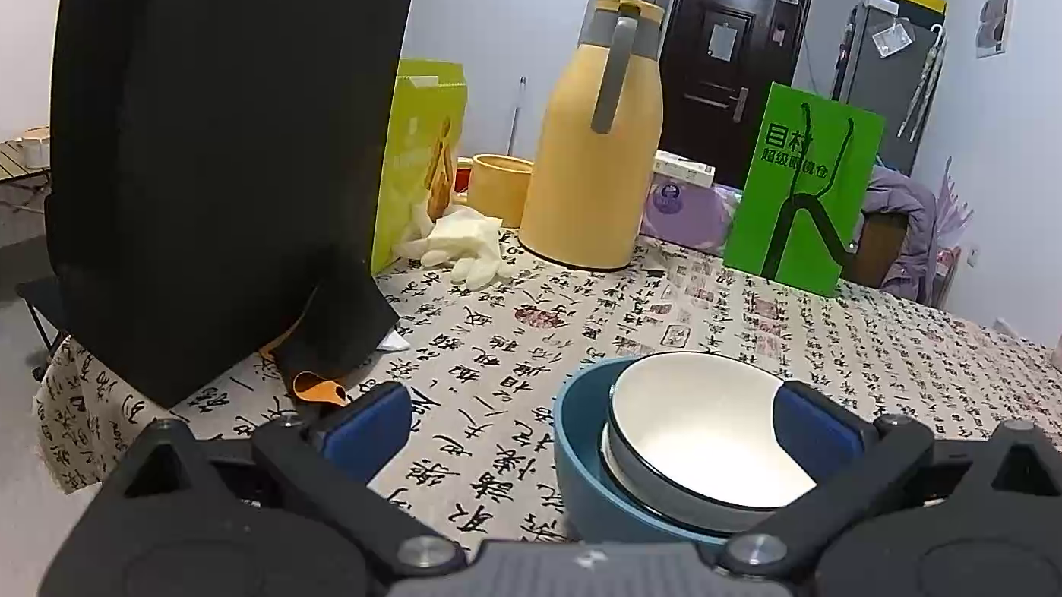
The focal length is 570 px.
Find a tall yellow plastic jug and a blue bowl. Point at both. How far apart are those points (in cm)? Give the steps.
Tall yellow plastic jug: pixel (602, 123), depth ~ 60.1 cm
Blue bowl: pixel (602, 513), depth ~ 21.2 cm
Difference across the image ~ 24.0 cm
Depth difference = 60.1 - 21.2 = 38.9 cm
Total distance = sqrt(difference across the image**2 + depth difference**2) = sqrt(24.0**2 + 38.9**2) = 45.7 cm
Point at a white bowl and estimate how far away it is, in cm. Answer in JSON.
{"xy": [670, 400], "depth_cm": 28.5}
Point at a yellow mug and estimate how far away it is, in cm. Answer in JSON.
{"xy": [497, 188], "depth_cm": 74.0}
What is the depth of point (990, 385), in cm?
58.7
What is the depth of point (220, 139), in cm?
27.0
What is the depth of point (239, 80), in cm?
27.1
